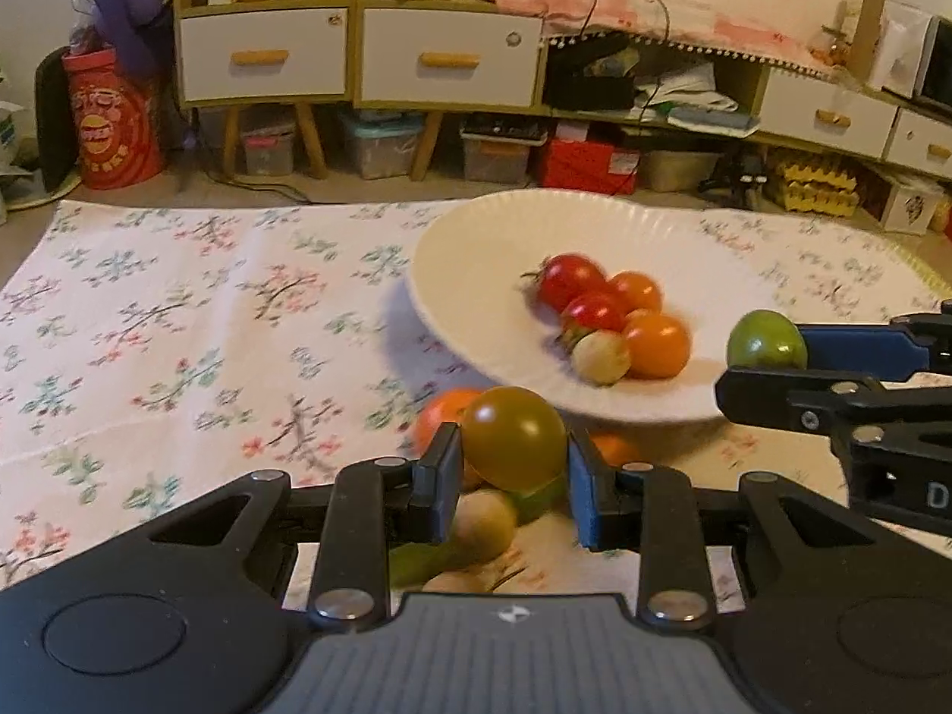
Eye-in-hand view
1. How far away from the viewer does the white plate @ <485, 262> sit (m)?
0.334
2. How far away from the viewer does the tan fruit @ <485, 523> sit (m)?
0.204
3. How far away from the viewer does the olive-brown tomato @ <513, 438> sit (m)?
0.144
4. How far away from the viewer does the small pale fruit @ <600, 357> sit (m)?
0.261
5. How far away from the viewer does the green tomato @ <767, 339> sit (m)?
0.163
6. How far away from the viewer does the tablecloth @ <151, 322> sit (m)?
0.286
